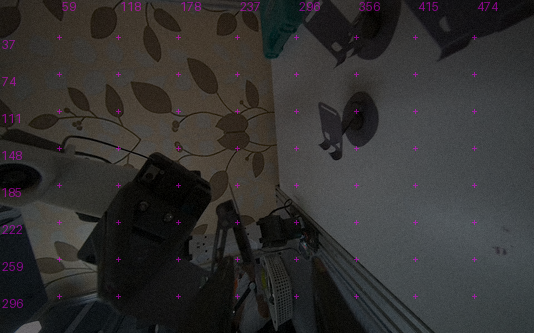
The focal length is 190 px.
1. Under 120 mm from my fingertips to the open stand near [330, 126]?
no
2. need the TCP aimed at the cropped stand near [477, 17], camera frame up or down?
up
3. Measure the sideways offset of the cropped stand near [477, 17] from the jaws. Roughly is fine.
right 158 mm
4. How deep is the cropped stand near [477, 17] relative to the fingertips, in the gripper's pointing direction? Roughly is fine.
115 mm
